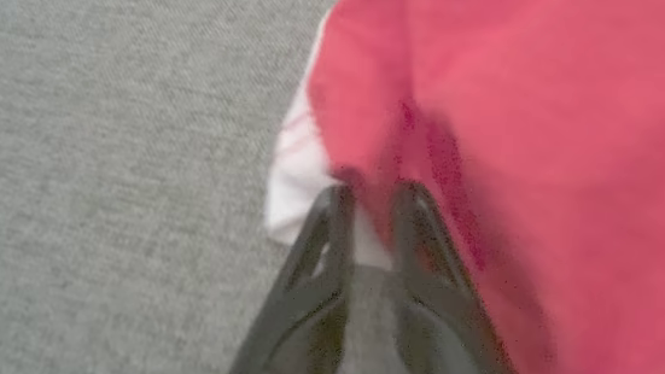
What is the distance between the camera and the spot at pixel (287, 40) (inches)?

5.6

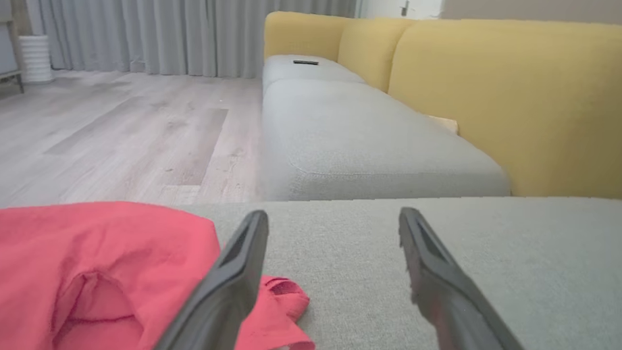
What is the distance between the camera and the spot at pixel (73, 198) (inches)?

46.1

